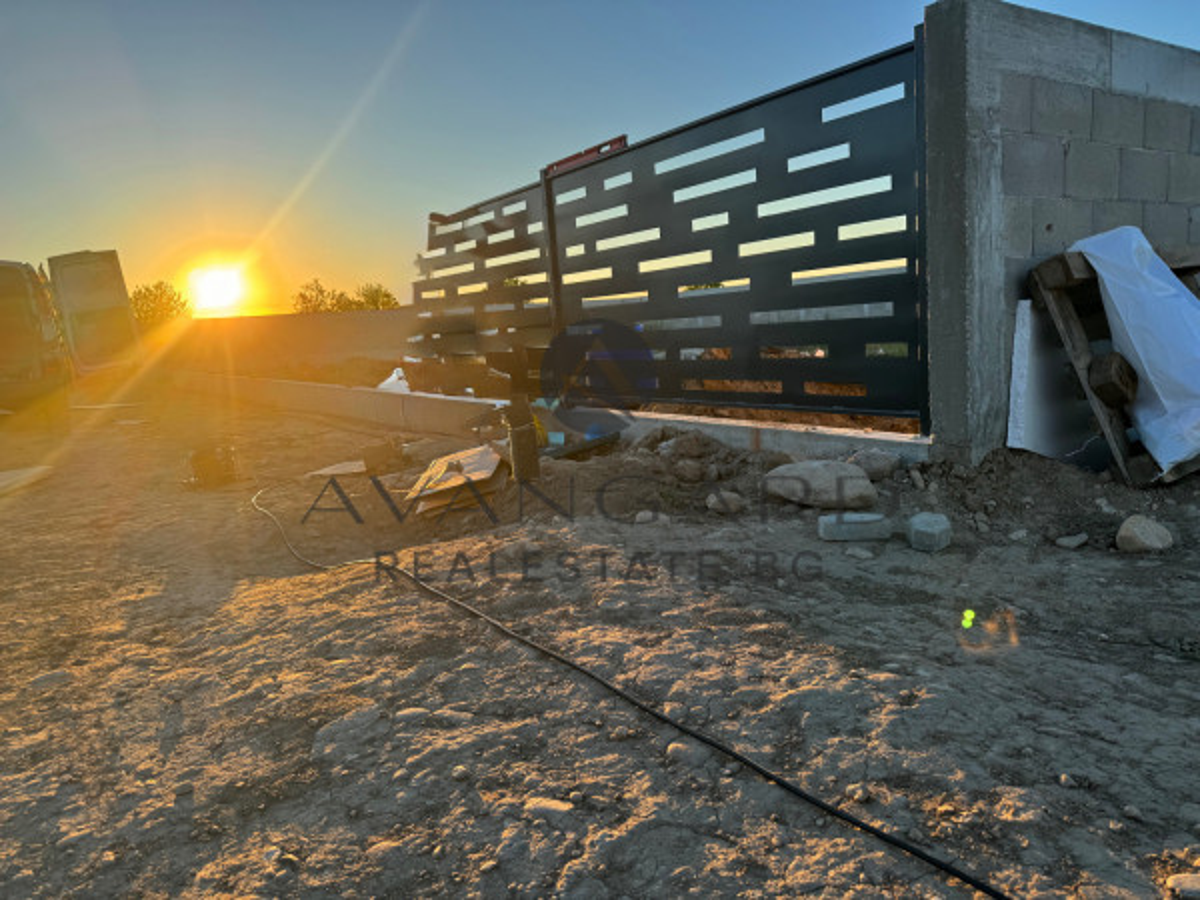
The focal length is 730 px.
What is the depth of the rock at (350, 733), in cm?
250.8
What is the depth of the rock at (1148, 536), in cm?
380.2
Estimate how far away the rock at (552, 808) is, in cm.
204.7
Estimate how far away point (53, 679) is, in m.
3.129
